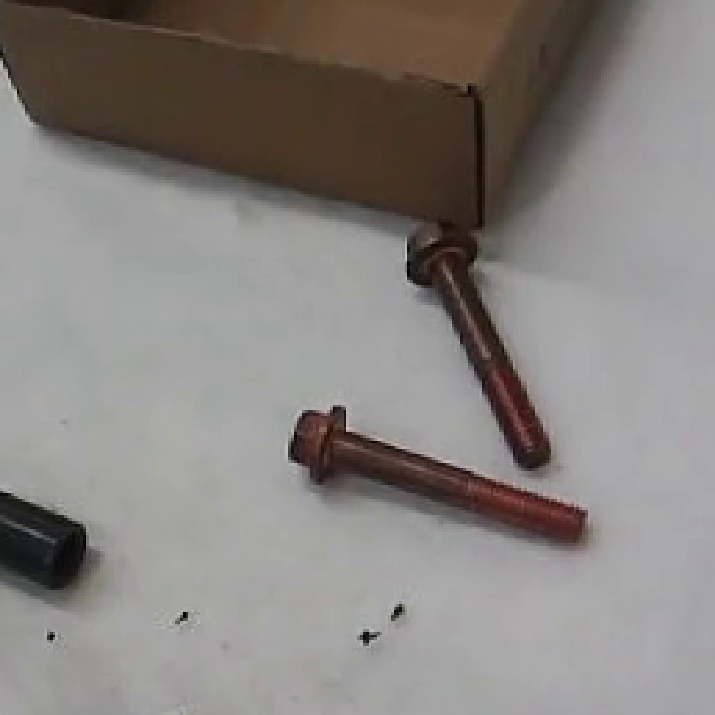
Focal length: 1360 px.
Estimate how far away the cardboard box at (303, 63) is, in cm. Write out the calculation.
Real size ≈ 15.9 cm
Edges: (6, 63), (561, 63)
Size in the image = 561 - 6 = 555 px
Distance from the camera = focal length * real size / size in the image = 1360 * 15.9 / 555 = 39.0 cm
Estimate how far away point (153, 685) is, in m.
0.32
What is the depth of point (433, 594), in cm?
32.5
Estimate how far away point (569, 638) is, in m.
0.32
